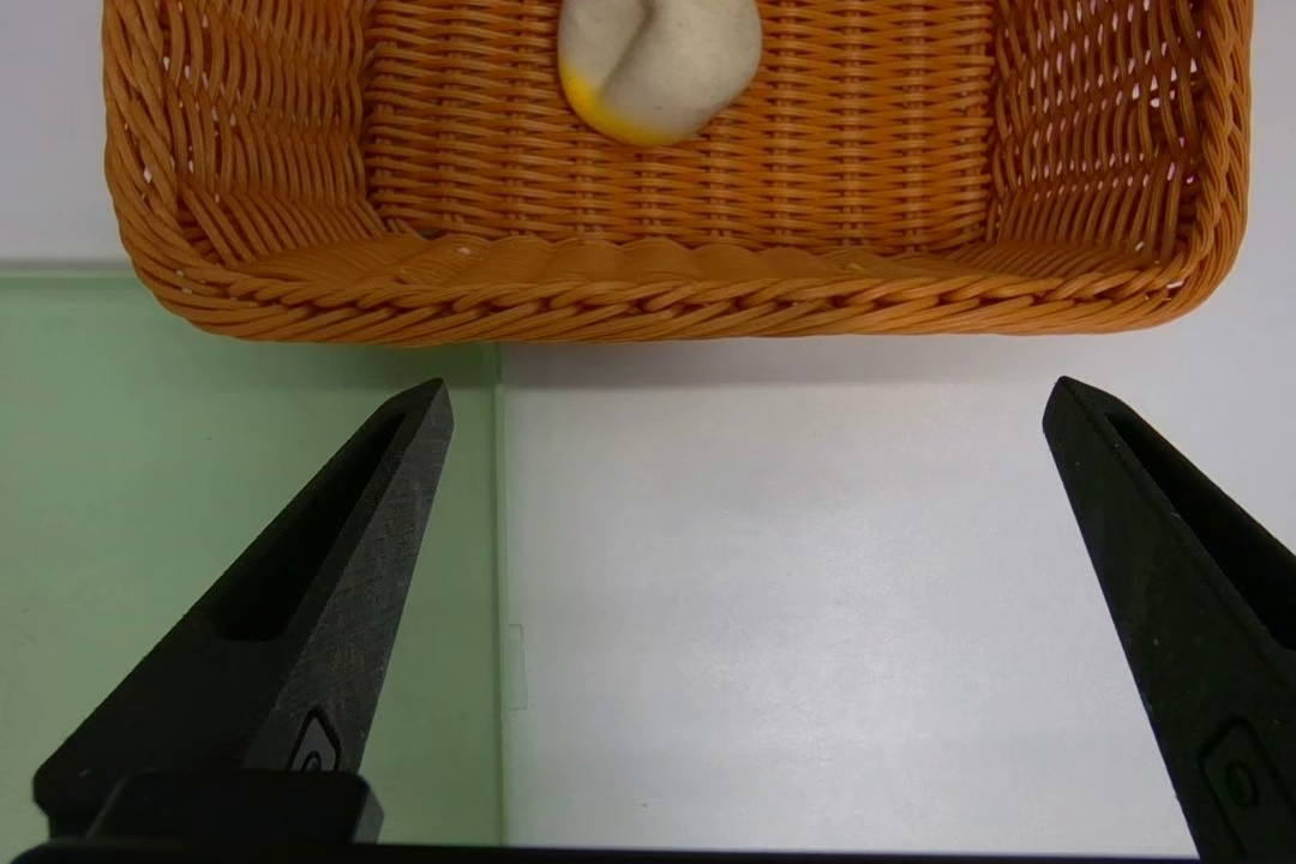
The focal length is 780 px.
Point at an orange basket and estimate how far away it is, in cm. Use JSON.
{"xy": [672, 294], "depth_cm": 19.5}
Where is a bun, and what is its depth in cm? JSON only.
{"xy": [660, 60], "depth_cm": 23.8}
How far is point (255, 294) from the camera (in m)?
0.190
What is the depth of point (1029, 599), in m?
0.295
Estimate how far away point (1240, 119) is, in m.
0.206
